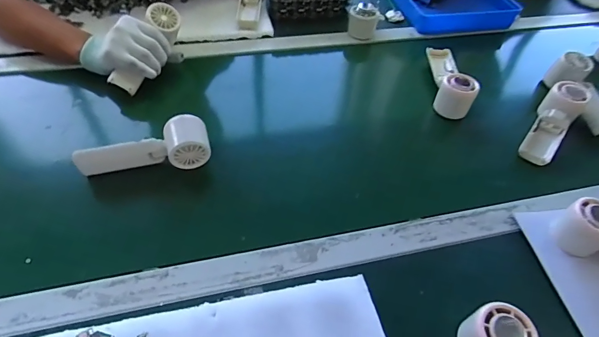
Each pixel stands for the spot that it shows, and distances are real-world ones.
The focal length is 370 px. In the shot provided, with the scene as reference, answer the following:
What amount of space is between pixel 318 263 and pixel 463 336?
0.552 feet

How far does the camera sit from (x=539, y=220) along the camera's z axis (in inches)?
19.64

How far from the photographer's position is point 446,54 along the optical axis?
0.70 m

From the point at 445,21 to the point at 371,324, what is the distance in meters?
0.66

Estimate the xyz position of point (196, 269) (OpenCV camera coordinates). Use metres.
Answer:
(-0.118, 0.114, 0.424)

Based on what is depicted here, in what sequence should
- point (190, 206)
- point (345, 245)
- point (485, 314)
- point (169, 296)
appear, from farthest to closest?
point (190, 206)
point (345, 245)
point (169, 296)
point (485, 314)

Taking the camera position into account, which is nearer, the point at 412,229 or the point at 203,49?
the point at 412,229

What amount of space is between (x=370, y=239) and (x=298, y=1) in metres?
0.55

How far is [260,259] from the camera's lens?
437 mm

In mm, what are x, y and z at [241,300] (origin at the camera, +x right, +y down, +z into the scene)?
(-59, 134, 377)

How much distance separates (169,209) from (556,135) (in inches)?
23.50

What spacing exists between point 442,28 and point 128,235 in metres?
0.72

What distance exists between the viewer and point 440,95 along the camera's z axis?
2.031 feet

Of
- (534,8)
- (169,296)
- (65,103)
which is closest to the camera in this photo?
(169,296)

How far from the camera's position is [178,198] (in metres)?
0.51

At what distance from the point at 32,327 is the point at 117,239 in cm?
12.8

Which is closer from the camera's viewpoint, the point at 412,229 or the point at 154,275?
the point at 154,275

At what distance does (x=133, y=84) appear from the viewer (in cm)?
58.9

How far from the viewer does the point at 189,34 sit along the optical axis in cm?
71.4

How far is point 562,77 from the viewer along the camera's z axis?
0.66m

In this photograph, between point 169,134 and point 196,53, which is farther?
point 196,53

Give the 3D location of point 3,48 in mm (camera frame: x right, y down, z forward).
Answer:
(-531, -216, 669)

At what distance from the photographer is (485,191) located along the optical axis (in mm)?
553
